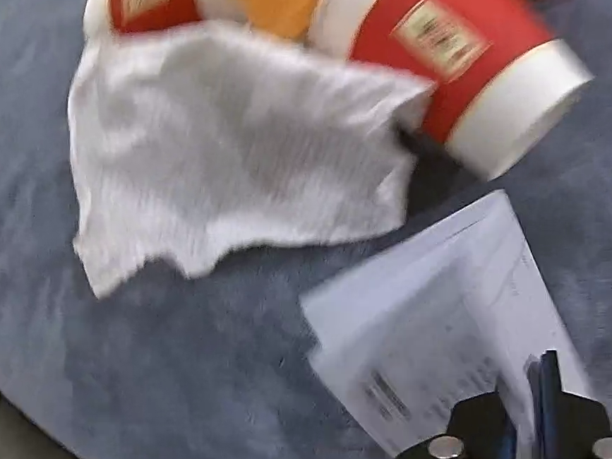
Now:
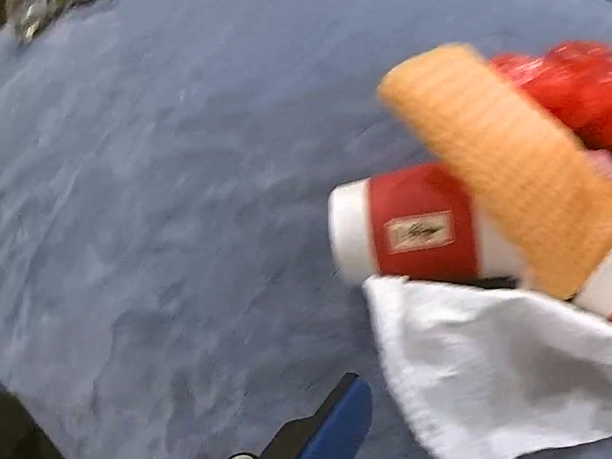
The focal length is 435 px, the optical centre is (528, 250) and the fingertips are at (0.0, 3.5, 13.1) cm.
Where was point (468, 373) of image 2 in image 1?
[169, 141]
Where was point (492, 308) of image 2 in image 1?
[183, 53]
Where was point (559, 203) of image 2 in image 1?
out of view
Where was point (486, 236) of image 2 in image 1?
out of view
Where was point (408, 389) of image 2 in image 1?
[99, 162]
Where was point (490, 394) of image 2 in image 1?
[201, 170]
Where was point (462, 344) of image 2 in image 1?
[157, 104]
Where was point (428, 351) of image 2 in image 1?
[122, 115]
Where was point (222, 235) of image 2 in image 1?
[44, 58]
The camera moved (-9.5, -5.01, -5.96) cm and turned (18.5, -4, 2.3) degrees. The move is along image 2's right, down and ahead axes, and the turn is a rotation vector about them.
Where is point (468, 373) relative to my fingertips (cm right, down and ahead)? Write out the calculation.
Same point in image 1: (169, 141)
Lens distortion: too large to triangulate
Depth by eye ≈ 18.4 cm
Right of the camera ≈ -2.6 cm
Down from the camera ≈ 5.4 cm
Offset = (right, down, depth) - fingertips = (-2.6, 5.4, 18.4) - (0.0, 3.5, 13.1) = (-2.6, 1.9, 5.3) cm
Would closing now pinch that exact spot? no
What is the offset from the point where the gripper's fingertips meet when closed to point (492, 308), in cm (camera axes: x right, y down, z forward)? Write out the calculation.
Same point in image 1: (183, 53)
Lens distortion: too large to triangulate
Depth by eye ≈ 18.2 cm
Right of the camera = (x - centre x) · depth / focal length = (492 - 528) · 18.2 / 435 = -1.5 cm
Down from the camera = (y - centre y) · depth / focal length = (308 - 250) · 18.2 / 435 = 2.4 cm
Offset = (right, down, depth) - fingertips = (-1.5, 2.4, 18.2) - (0.0, 3.5, 13.1) = (-1.5, -1.1, 5.1) cm
Would closing now pinch that exact spot? no
